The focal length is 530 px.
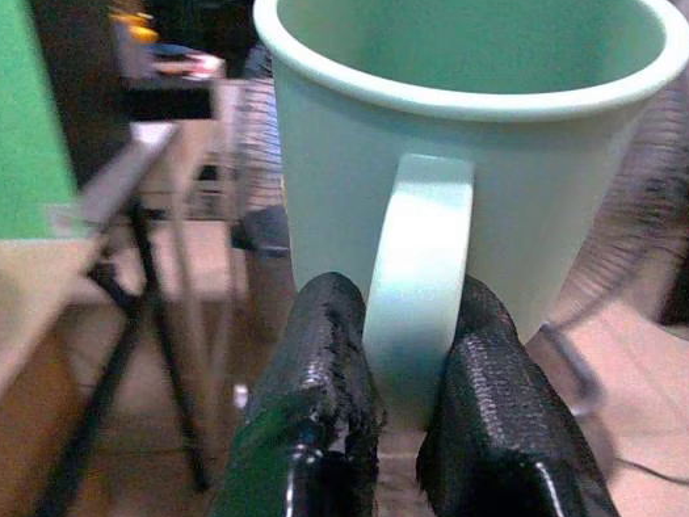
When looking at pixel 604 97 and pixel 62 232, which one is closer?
pixel 604 97

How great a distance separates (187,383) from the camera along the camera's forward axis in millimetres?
846

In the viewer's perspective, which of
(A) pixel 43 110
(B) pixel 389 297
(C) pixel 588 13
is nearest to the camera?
(B) pixel 389 297

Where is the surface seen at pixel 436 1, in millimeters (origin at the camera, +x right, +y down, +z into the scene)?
(23, -64, 131)

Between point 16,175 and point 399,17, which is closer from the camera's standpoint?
point 399,17

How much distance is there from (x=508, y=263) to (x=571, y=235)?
1.7 centimetres

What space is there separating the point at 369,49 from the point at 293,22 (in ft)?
0.102

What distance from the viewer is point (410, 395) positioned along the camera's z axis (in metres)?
0.071

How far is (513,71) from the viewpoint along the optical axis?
0.435 feet

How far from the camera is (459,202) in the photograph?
7.4cm

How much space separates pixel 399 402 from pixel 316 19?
86 mm

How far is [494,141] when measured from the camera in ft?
0.250

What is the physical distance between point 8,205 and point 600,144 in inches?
17.19

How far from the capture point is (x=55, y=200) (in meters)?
0.403

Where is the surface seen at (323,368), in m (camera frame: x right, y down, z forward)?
(-0.002, 0.013, 0.061)

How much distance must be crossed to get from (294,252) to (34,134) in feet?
1.111

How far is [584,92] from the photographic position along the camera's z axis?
7.5 cm

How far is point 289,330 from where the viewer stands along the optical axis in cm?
7.2

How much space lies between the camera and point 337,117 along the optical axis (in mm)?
84

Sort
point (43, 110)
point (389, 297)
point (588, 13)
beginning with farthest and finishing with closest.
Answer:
point (43, 110) > point (588, 13) > point (389, 297)

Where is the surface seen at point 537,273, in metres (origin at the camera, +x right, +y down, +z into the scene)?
(0.039, 0.003, 0.106)

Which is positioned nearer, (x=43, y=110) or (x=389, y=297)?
(x=389, y=297)

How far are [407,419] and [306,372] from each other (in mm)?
19
